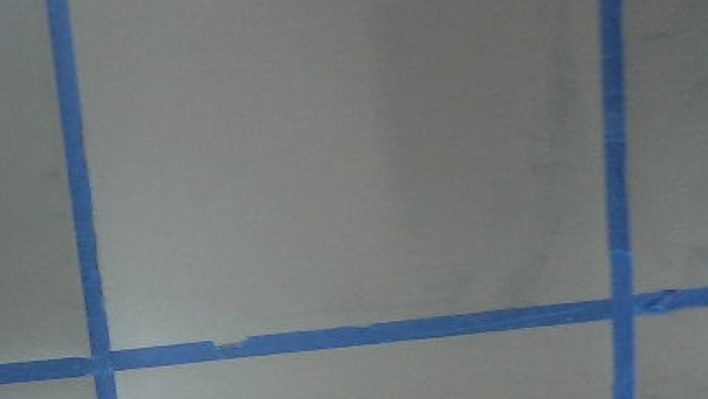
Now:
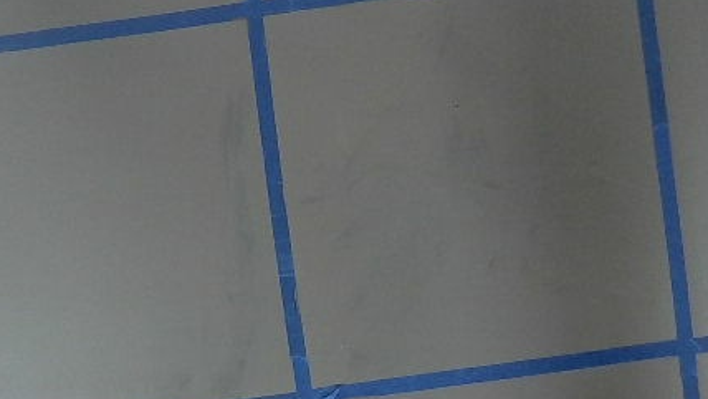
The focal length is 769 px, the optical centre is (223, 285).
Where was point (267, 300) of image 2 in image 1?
[583, 174]
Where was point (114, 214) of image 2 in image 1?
[382, 51]
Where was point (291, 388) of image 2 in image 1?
[606, 293]
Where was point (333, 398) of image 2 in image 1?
[660, 307]
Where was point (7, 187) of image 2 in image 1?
[236, 11]
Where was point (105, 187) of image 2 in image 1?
[371, 13]
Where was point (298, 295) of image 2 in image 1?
[627, 168]
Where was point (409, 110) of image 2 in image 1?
out of view
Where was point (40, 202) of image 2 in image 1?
[281, 33]
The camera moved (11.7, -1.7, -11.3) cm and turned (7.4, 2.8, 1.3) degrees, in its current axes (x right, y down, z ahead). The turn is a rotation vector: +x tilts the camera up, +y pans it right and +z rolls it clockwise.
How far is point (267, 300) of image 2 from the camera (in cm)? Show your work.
Match in image 1: (583, 174)
Lens distortion: small
With the camera's turn undone = (583, 174) rotated by (-7.4, -2.8, -1.3) degrees = (533, 268)
Parallax in x = 533 - 267 = 266 px
Pixels from centre = 533 - 223 = 310 px
Depth = (focal length × move right - pixels from centre × move ahead) / parallax = (769 × 11.7 - 310 × (-11.3)) / 266 = (8997.3 - (-3503)) / 266 = 12500.3 / 266 = 47.0 cm
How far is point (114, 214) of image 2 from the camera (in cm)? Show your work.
Match in image 1: (382, 51)
Lens distortion: small
With the camera's turn undone = (382, 51) rotated by (-7.4, -2.8, -1.3) degrees = (335, 155)
Parallax in x = 335 - 114 = 221 px
Pixels from centre = 335 - 223 = 112 px
Depth = (focal length × move right - pixels from centre × move ahead) / parallax = (769 × 11.7 - 112 × (-11.3)) / 221 = (8997.3 - (-1265.6)) / 221 = 10262.9 / 221 = 46.4 cm
